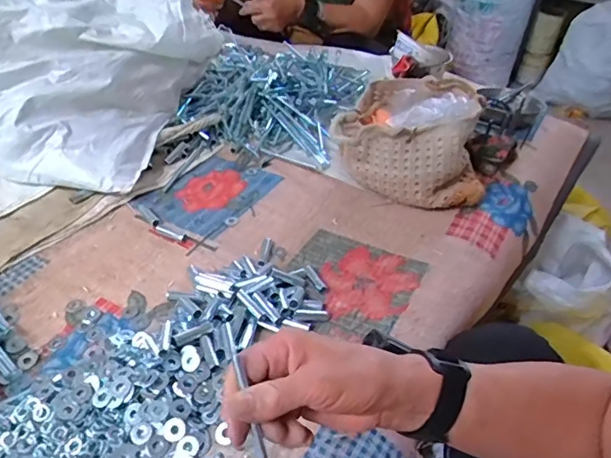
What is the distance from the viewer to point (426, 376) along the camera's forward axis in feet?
1.16

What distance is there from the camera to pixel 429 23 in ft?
8.23

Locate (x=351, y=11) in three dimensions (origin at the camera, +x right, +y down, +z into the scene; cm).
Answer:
(11.7, -55.8, 131.5)

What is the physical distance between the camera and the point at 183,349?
1.667ft

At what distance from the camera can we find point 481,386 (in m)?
0.37

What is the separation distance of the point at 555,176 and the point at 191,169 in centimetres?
60.4

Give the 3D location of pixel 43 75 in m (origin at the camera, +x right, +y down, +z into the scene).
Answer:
(-0.369, -0.216, 0.720)

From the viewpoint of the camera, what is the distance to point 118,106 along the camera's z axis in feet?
2.55

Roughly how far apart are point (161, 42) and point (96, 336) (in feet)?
1.50

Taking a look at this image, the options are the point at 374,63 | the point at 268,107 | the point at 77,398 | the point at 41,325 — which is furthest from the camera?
the point at 374,63

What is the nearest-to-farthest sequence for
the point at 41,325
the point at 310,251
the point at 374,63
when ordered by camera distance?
the point at 41,325 → the point at 310,251 → the point at 374,63

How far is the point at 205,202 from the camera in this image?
0.73m

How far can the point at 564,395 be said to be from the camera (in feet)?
1.26

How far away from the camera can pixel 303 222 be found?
27.68 inches

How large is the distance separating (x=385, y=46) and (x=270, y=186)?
832mm

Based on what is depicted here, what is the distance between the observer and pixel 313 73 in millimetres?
953

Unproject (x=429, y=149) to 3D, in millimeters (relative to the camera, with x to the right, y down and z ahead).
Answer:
(165, -106, 685)

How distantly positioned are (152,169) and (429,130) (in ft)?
1.35

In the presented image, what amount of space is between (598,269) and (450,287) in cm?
50.4

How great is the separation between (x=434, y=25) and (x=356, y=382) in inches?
98.10

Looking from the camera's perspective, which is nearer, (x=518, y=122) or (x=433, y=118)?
(x=433, y=118)

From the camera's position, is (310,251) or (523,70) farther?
(523,70)
